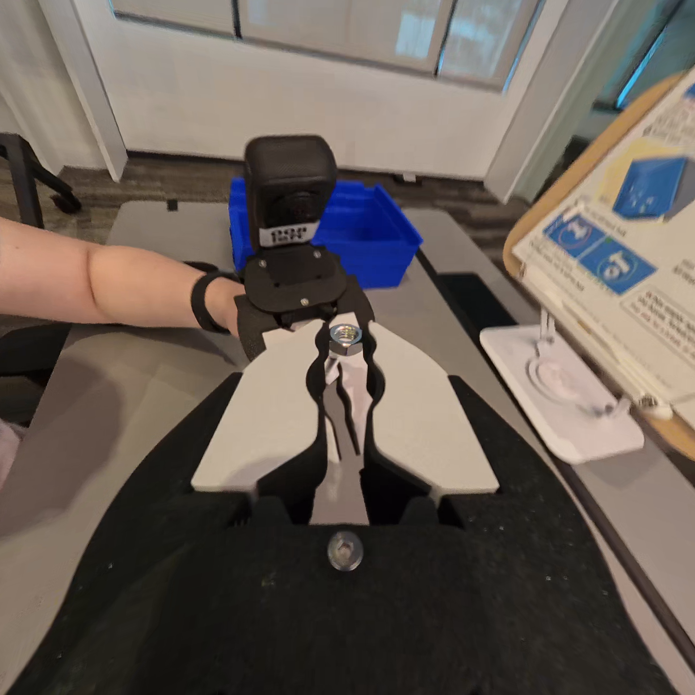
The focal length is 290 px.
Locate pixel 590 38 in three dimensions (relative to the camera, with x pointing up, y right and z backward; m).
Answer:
(2.273, 1.784, -2.143)

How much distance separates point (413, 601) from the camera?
0.043 m

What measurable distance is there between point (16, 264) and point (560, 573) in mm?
435

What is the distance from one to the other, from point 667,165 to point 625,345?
0.182 meters

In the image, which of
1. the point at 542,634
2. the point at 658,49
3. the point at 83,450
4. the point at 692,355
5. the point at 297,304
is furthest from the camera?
the point at 658,49

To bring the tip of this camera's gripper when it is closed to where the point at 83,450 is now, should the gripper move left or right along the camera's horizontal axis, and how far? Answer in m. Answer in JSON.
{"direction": "left", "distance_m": 0.268}

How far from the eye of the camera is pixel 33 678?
0.128 feet

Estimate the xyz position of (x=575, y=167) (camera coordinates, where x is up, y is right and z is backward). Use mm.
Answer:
(222, 280, -358)

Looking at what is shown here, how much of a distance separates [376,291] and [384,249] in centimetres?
9.2

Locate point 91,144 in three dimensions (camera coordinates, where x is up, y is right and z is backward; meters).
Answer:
(1.381, -1.743, -1.985)

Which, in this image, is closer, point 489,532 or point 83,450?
point 489,532

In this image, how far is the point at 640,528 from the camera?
0.334 metres

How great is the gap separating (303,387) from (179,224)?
2.063 feet

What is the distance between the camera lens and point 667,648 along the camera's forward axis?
26.7 cm

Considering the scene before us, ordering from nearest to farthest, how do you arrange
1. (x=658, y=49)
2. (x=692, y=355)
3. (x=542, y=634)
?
(x=542, y=634)
(x=692, y=355)
(x=658, y=49)

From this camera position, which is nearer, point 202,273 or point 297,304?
point 297,304

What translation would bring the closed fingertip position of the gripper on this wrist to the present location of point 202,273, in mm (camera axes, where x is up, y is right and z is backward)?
(72, -160, -180)

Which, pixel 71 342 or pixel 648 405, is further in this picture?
pixel 71 342

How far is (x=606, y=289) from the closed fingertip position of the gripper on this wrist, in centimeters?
33.5

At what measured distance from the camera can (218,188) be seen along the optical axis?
219.0 cm

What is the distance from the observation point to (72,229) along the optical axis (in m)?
1.618

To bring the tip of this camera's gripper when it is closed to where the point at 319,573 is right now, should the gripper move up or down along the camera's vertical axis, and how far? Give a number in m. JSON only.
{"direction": "down", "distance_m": 0.045}

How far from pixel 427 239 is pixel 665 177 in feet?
1.389

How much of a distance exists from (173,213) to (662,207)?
743mm

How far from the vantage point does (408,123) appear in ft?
8.555

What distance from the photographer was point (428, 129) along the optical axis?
2.680 meters

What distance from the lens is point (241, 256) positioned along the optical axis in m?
0.412
